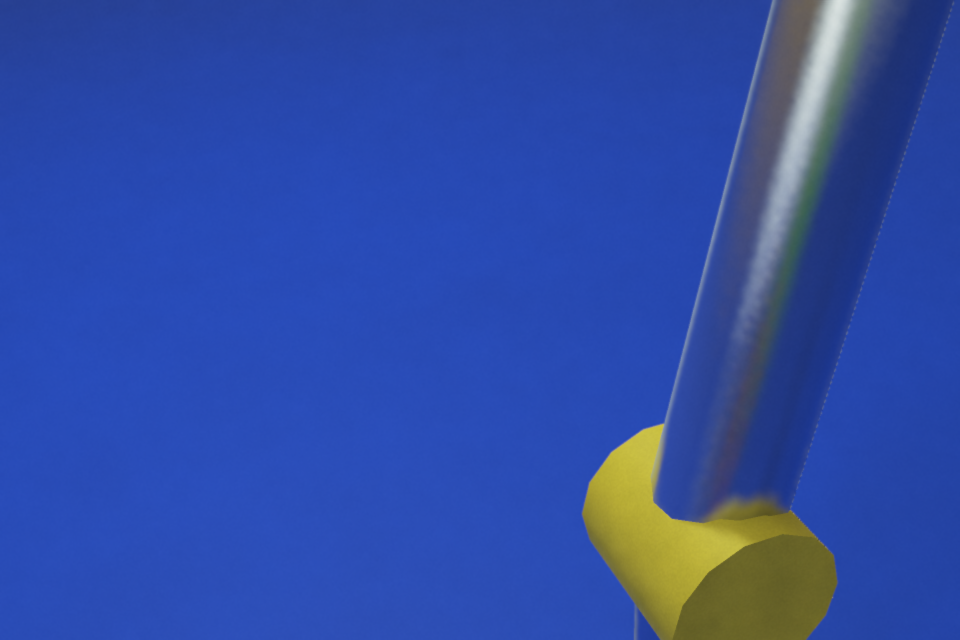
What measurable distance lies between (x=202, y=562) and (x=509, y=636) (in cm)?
15.7

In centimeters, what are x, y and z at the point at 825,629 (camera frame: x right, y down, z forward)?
(15.0, 13.4, 54.1)

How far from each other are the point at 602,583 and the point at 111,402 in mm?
316

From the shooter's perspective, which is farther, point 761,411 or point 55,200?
point 55,200

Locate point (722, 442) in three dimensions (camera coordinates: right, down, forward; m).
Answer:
(0.070, 0.035, 0.359)

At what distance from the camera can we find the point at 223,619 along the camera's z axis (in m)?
0.566

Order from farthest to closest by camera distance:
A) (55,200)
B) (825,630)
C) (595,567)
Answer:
(55,200)
(595,567)
(825,630)

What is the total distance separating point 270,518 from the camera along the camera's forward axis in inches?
24.58

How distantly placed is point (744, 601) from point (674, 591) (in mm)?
23

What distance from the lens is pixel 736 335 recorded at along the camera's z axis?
1.136 ft

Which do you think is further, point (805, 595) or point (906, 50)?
point (805, 595)

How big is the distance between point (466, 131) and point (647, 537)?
68.3 centimetres

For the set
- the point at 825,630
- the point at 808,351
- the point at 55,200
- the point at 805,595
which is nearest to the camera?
the point at 808,351

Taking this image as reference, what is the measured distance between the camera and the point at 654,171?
94.0cm

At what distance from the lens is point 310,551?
602 mm

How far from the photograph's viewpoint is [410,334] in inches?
30.06

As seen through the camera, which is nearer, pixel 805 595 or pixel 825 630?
pixel 805 595

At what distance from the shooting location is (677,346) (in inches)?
28.96

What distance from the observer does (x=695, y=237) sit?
84.8 cm

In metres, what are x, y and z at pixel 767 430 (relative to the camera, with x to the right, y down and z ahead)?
(0.082, 0.031, 0.354)

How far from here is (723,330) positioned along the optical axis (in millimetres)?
348

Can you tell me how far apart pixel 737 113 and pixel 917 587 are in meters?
0.549

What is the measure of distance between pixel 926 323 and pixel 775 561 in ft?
1.378
